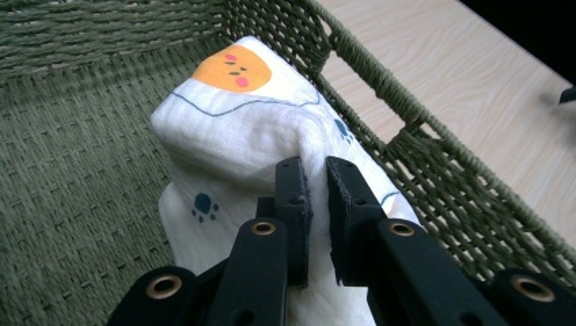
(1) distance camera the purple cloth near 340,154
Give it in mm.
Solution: I don't see a purple cloth.
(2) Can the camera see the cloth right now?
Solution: Yep.
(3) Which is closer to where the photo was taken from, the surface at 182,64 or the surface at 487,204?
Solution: Of the surface at 182,64 and the surface at 487,204, nearest the camera position is the surface at 487,204.
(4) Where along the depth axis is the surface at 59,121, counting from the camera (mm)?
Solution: In camera coordinates, the surface at 59,121 has a depth of 242 millimetres.
